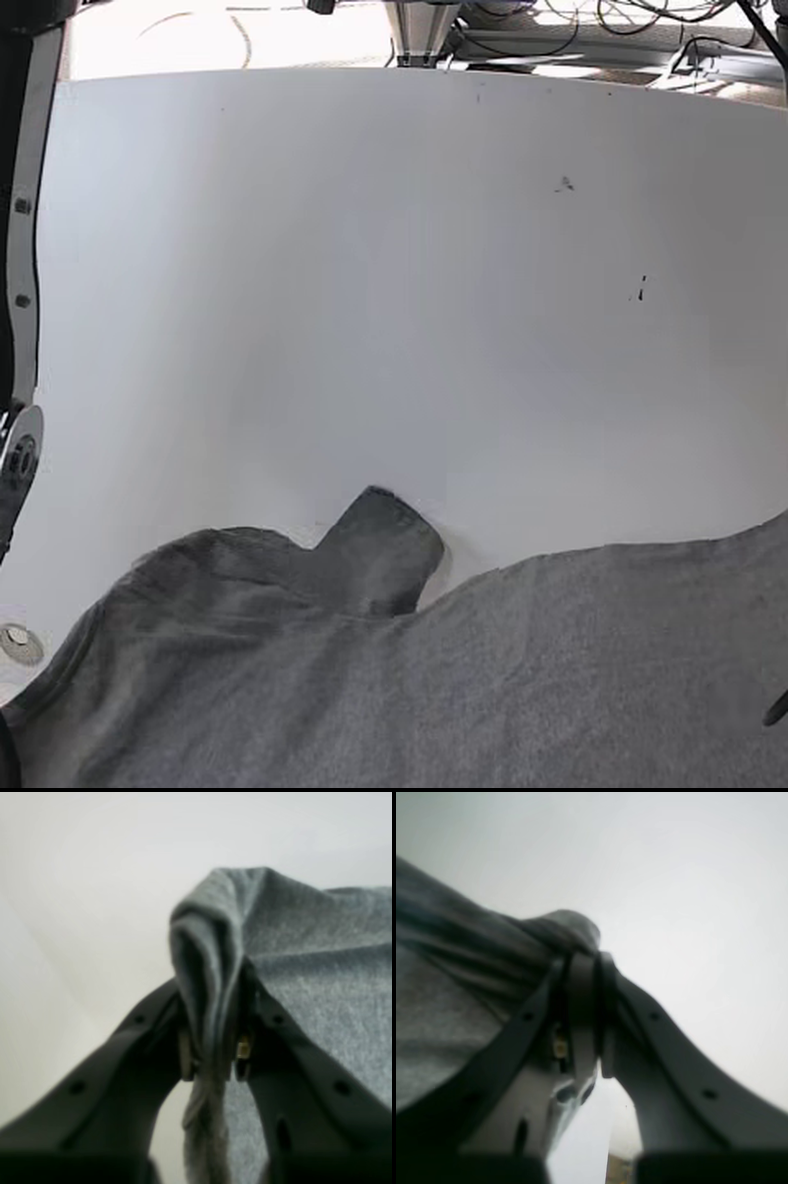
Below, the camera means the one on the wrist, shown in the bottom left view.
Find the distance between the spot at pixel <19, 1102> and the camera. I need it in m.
about 0.612 meters
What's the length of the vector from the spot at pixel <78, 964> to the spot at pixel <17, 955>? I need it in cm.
about 11.9 centimeters
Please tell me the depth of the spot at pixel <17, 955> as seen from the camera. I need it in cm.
about 62.7 centimeters
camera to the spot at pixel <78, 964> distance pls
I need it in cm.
about 69.4 centimeters
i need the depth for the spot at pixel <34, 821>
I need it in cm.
about 52.0 centimeters
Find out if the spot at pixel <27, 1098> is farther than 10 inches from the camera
yes
